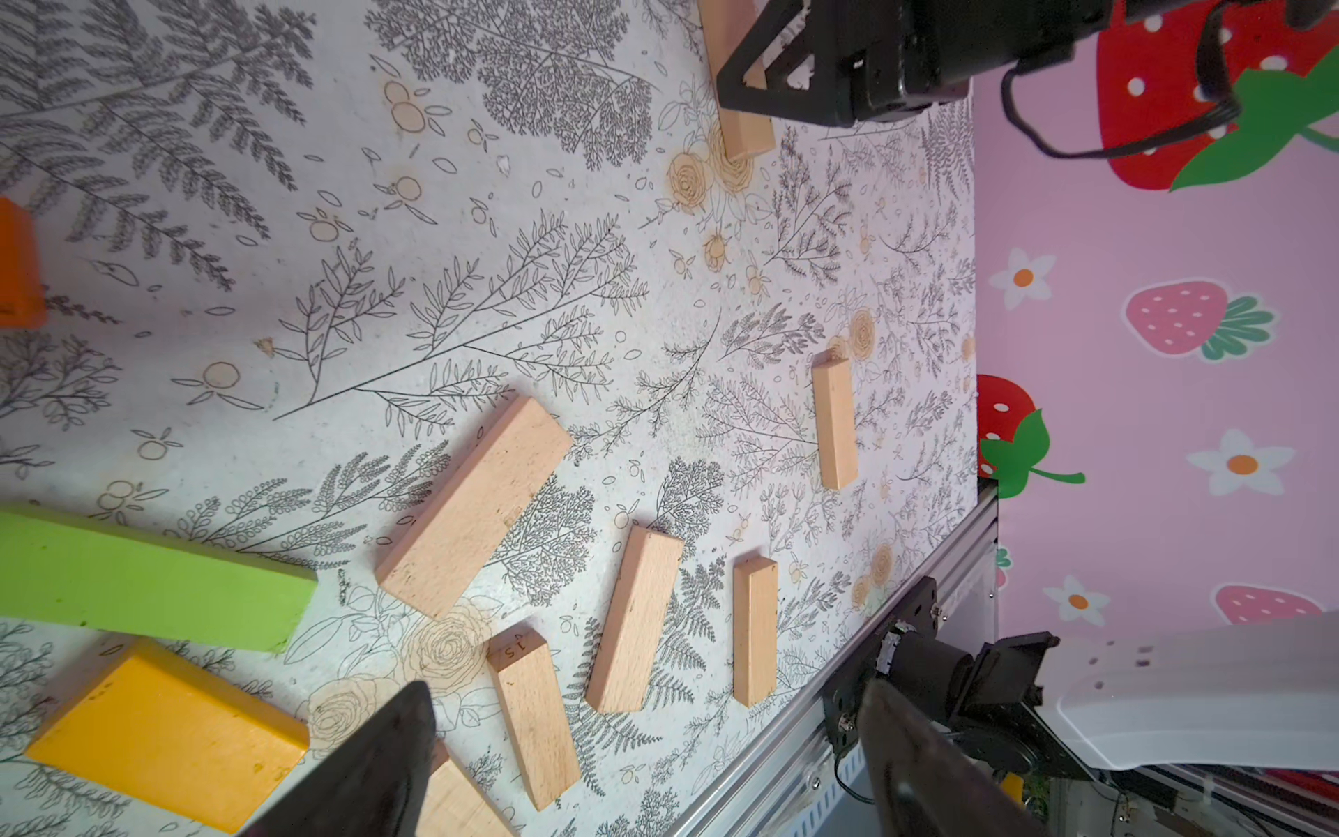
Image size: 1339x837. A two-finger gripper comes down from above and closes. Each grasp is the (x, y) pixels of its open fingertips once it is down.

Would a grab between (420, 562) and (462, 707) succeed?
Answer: No

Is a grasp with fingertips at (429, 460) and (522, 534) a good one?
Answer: Yes

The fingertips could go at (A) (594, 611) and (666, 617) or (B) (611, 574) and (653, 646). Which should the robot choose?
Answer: A

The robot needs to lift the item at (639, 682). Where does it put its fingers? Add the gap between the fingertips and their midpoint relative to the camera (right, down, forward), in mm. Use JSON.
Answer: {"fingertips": [[593, 605], [669, 618]], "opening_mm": 55, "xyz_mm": [-10, 91, 256]}

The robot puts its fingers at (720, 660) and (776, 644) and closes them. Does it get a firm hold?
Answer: Yes

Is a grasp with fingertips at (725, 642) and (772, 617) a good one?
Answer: Yes

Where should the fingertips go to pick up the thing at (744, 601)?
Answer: [[711, 633], [785, 589]]

